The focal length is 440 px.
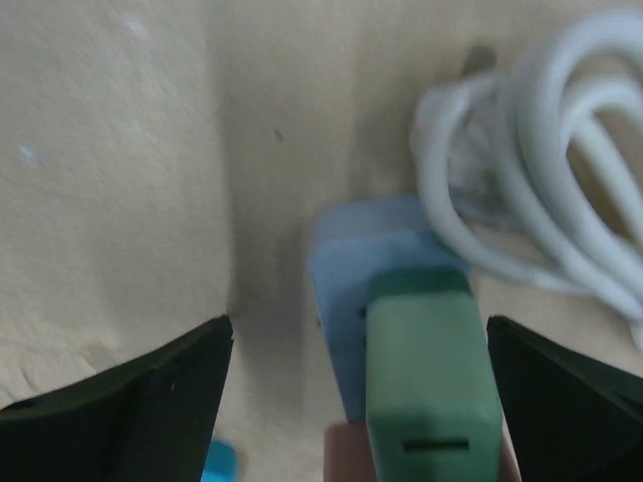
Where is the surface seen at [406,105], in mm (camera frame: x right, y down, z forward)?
(24, -38, 122)

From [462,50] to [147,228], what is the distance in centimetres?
10.8

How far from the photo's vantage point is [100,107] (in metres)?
0.125

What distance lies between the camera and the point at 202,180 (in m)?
0.135

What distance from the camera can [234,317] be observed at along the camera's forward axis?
16.1cm

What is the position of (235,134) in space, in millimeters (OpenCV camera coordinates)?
(-24, -30, 128)

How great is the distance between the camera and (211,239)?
0.476ft

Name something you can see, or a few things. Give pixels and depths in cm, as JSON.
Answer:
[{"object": "tabletop", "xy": [82, 151], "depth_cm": 13.2}, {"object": "light-blue block", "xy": [354, 261], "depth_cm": 11.6}]

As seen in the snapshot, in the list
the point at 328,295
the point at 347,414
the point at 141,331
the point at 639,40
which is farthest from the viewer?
the point at 141,331

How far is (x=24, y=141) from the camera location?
131mm

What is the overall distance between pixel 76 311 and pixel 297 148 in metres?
0.099

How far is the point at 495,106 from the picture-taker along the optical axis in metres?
0.084

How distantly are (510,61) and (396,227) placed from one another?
0.056m

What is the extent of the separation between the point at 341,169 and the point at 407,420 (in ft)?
0.252

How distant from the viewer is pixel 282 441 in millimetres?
196

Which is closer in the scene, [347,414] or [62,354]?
[347,414]

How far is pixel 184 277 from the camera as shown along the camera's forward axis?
0.153m

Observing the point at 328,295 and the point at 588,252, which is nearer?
the point at 588,252
